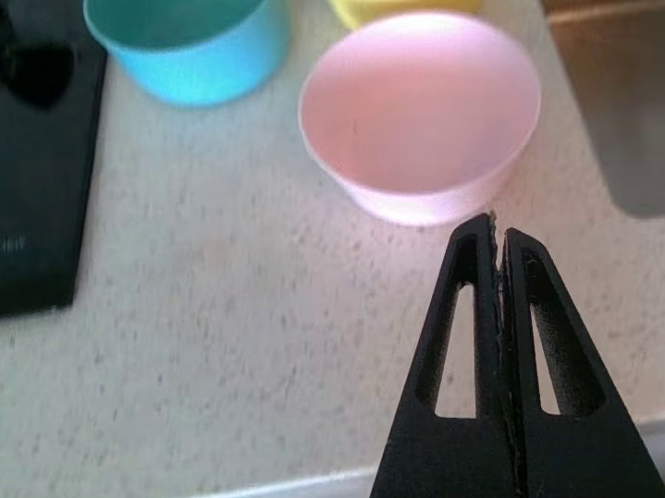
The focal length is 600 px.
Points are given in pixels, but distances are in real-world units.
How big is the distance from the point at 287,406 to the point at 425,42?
0.205 m

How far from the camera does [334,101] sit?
1.077 ft

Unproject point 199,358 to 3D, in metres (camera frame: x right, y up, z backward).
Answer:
(-0.063, -0.053, -0.307)

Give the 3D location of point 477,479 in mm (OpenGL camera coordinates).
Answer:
(19, -30, -77)

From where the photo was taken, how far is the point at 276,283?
0.318 meters

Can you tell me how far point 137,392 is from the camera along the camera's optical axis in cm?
30.6

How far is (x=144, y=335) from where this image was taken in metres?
0.321

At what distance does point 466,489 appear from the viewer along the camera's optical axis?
7.6 cm

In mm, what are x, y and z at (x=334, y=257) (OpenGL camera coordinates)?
(2, -5, -319)

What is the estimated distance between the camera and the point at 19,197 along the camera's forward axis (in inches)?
14.81

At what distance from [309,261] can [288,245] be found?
0.016 meters

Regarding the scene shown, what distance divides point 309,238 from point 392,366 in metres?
0.086

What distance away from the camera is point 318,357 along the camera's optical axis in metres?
0.293

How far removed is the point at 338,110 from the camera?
327 mm

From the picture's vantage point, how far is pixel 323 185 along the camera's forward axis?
13.64 inches
